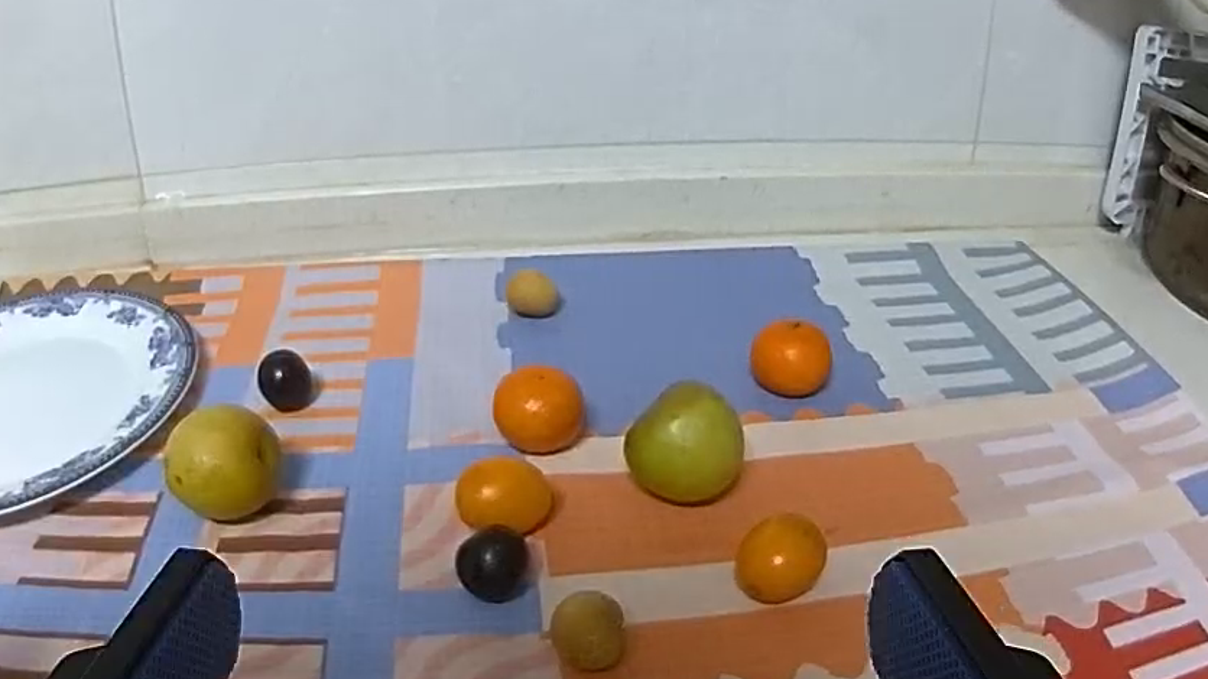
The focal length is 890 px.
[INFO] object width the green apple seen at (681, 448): 4.7 cm.
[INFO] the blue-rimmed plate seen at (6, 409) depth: 41.6 cm.
